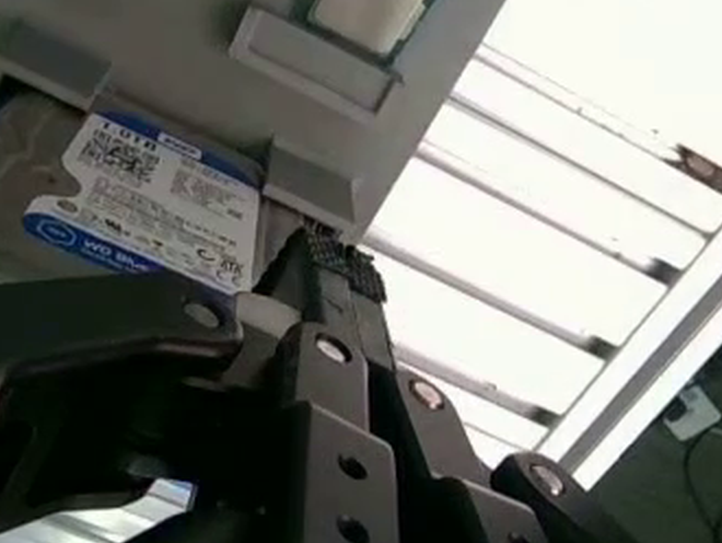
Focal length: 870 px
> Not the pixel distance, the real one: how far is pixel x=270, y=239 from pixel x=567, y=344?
6.4 inches.
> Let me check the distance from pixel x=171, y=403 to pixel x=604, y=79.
9.9 inches.
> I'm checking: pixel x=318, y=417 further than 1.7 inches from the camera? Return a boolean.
True
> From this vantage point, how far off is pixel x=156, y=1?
11.3 inches.
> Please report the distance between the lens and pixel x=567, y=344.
14.6 inches.
